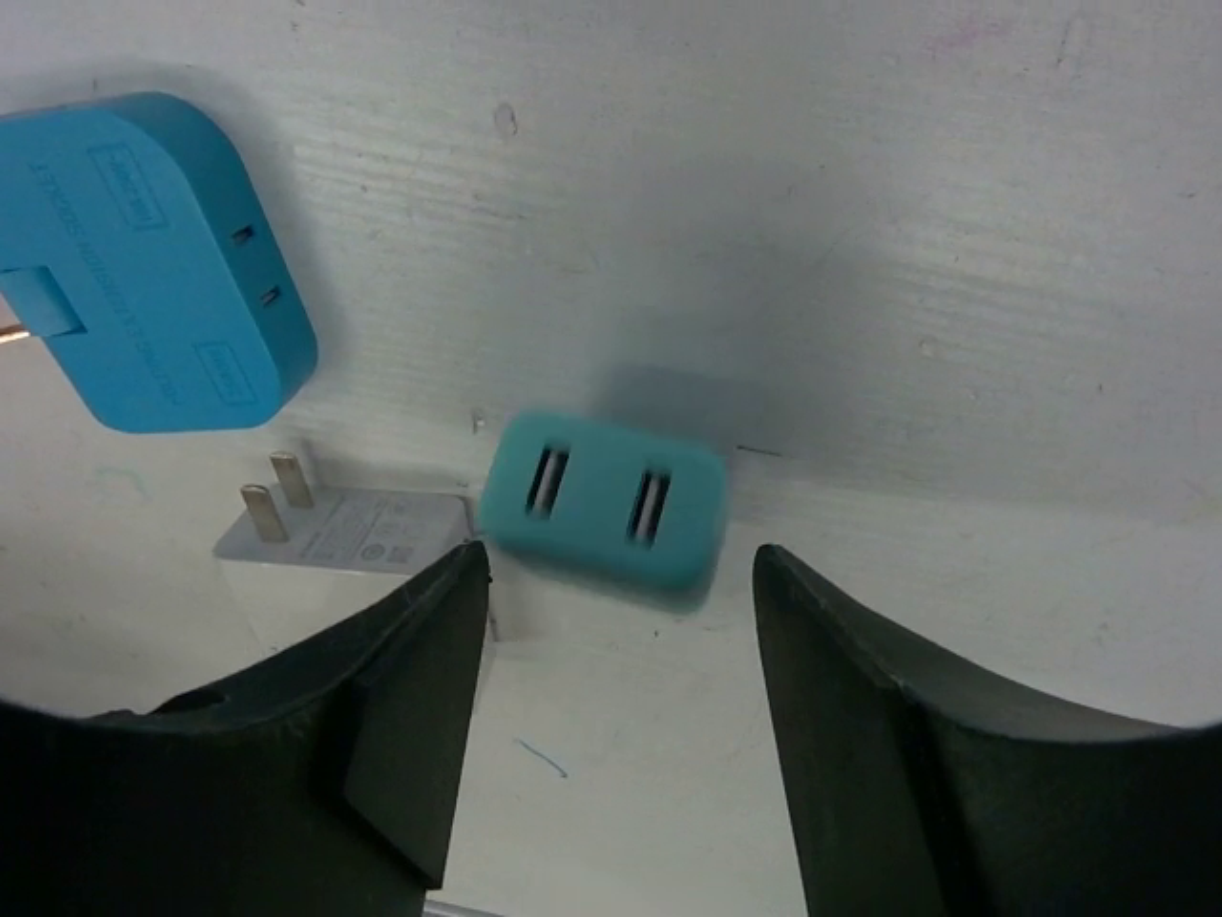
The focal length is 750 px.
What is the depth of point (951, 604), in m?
0.18
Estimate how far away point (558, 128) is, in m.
0.13
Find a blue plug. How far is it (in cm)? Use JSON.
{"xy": [142, 266], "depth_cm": 13.9}
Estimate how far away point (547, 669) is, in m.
0.22
